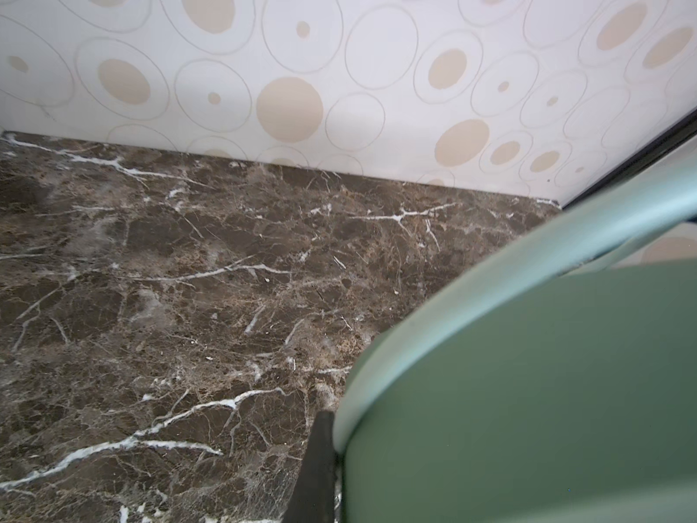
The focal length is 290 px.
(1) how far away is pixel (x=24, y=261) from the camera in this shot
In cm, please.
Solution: 33.8
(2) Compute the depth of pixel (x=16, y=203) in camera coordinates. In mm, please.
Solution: 364
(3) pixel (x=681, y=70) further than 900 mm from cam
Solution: no
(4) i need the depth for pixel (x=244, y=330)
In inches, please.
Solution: 15.0
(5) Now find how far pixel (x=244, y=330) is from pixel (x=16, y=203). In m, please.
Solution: 0.328
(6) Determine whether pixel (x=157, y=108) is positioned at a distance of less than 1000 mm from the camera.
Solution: yes
